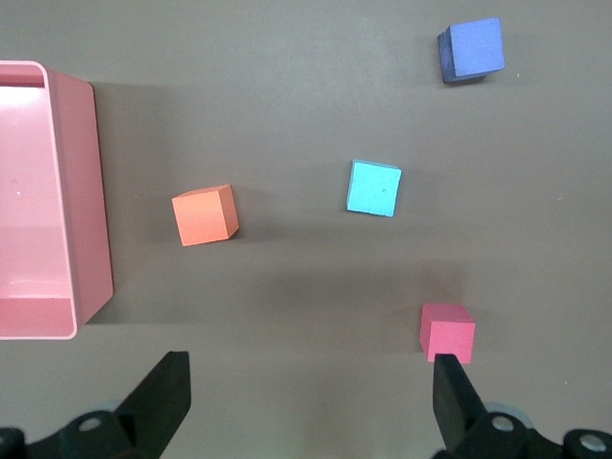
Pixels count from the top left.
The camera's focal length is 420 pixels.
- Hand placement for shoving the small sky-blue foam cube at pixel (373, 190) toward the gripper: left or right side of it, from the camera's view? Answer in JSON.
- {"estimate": "right"}
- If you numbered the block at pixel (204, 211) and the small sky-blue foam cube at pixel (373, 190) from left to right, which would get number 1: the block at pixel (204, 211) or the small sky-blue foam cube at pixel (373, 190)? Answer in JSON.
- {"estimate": "the block"}
